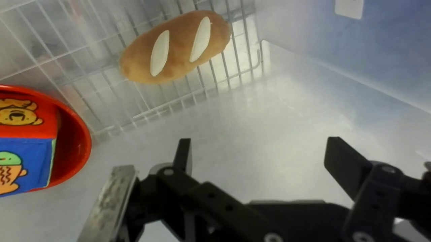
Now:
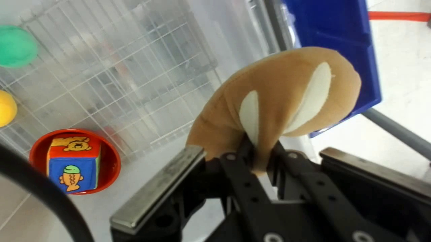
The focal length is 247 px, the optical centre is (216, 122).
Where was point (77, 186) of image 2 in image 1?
[15, 185]
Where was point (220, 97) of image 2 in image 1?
moved
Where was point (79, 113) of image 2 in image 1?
[17, 58]
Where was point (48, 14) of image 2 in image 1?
out of view
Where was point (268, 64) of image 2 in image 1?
moved
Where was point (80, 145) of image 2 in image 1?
[21, 115]
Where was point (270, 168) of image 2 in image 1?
on the gripper
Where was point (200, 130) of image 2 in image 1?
moved
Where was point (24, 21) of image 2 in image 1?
out of view
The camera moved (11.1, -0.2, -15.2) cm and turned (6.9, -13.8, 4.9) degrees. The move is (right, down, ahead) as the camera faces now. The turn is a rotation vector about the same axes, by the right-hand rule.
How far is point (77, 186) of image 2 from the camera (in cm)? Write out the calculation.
Match in image 1: (15, 185)
Lens distortion: small
Without the rotation = (15, 185) rotated by (-6.9, 13.8, -4.9) degrees = (100, 219)
Disparity in y = 219 - 186 = 33 px
Pixels from centre = 219 - 122 = 97 px
Depth = (focal length * move down - pixels from centre * move ahead) / disparity = (247 * (-0.2) - 97 * (-15.2)) / 33 = (-49.4 - (-1474.4)) / 33 = 1425 / 33 = 43.2 cm
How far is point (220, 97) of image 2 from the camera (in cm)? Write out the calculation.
Match in image 1: it moved, so can't triangulate
Depth by eye ≈ 15.9 cm
